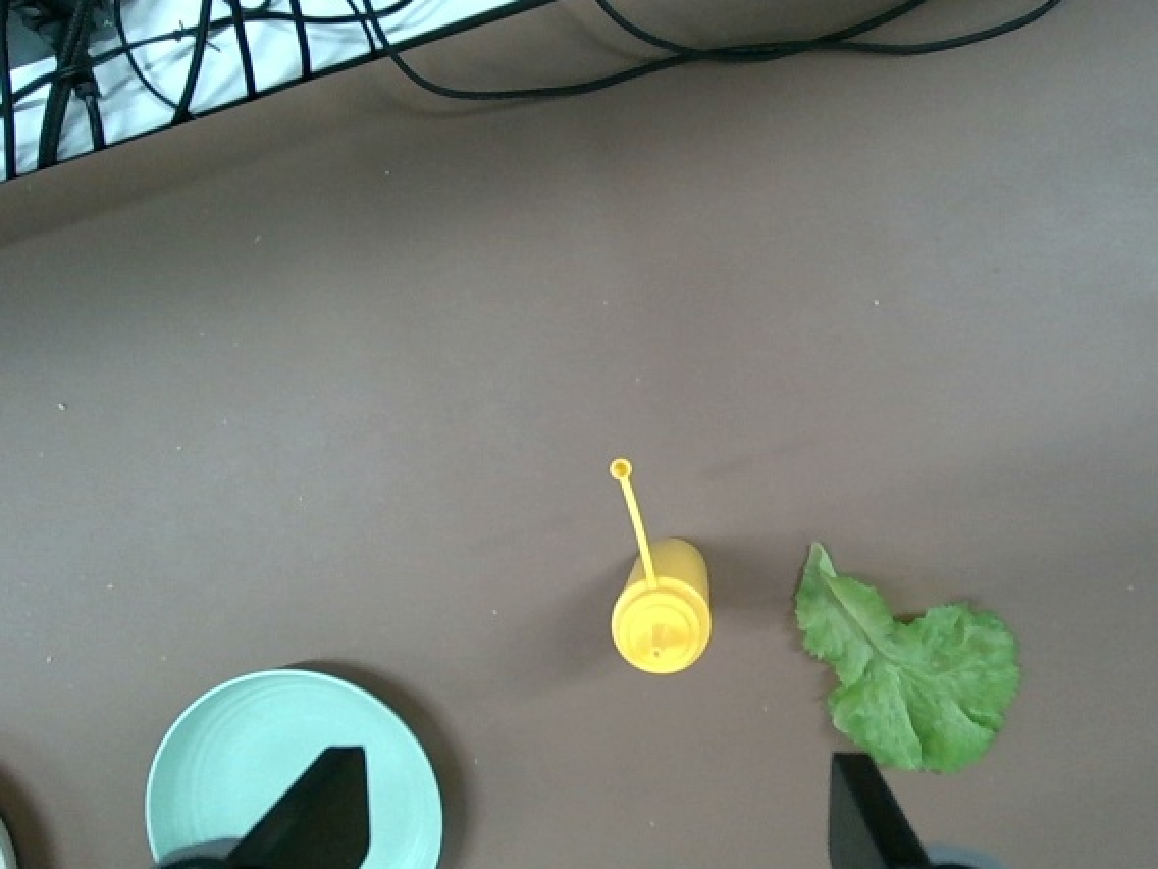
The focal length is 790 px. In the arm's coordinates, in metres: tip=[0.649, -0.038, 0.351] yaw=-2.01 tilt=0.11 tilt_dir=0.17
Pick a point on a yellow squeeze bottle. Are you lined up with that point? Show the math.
Yellow squeeze bottle: pixel (663, 606)
Spot straight below the gripper: (657, 600)
Gap right in the picture ≈ 0.003 m
Gap up in the picture ≈ -0.003 m
Picture right, in the arm's axes = (cos(yaw), sin(yaw)) = (cos(-2.01), sin(-2.01)) = (-0.425, -0.905)
Picture up, in the arm's axes = (-sin(yaw), cos(yaw)) = (0.905, -0.425)
Move = gap right × picture right + gap up × picture up = 0.003 × (-0.425, -0.905) + (-0.003) × (0.905, -0.425) = (-0.004, -0.001) m
Goal = tip + move = (0.649, -0.038) + (-0.004, -0.001) = (0.645, -0.039) m
Length of the move = √((-0.004)² + (-0.001)²) = 0.004 m
Lined up (within 0.02 m)? 0.004 < 0.02, so yes
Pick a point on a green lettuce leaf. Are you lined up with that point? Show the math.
Green lettuce leaf: pixel (926, 688)
Spot straight below the gripper: (657, 600)
Gap right in the picture ≈ 0.162 m
Gap up in the picture ≈ -0.082 m
Picture right, in the arm's axes = (cos(yaw), sin(yaw)) = (cos(-2.01), sin(-2.01)) = (-0.425, -0.905)
Picture up, in the arm's axes = (-sin(yaw), cos(yaw)) = (0.905, -0.425)
Move = gap right × picture right + gap up × picture up = 0.162 × (-0.425, -0.905) + (-0.082) × (0.905, -0.425) = (-0.143, -0.112) m
Goal = tip + move = (0.649, -0.038) + (-0.143, -0.112) = (0.506, -0.150) m
Length of the move = √((-0.143)² + (-0.112)²) = 0.182 m
Lined up (within 0.02 m)? 0.182 ≥ 0.02, so no
